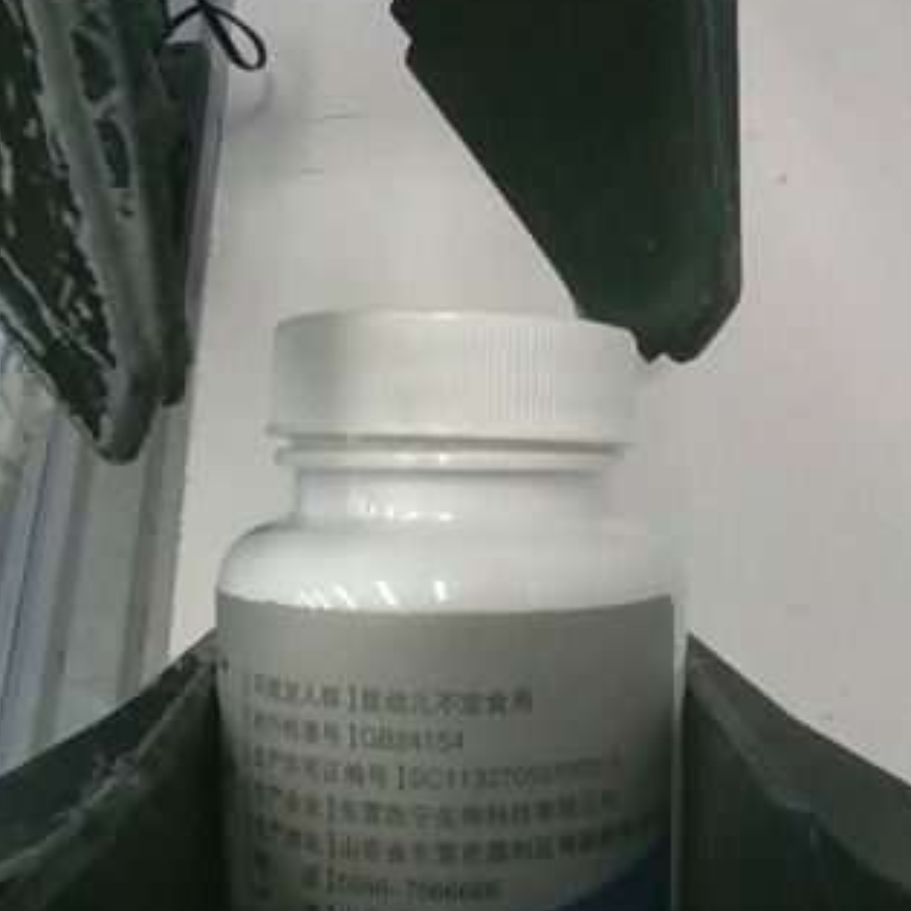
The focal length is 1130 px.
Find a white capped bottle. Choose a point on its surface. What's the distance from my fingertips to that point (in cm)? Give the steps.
Where the fingertips would meet: pixel (456, 653), depth ≈ 14.9 cm
White capped bottle: pixel (449, 802), depth ≈ 9.8 cm
Forward = object depth − fingertip depth = 9.8 − 14.9 = -5.1 cm
Right of the fingertips ≈ 0.0 cm
Down from the fingertips ≈ 0.7 cm
Total distance = √(forward² + right² + down²) = √((-5.1)² + 0.0² + 0.7²) = 5.1 cm
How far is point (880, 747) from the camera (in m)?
0.37
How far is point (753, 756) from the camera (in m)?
0.10
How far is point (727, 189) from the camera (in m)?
0.13
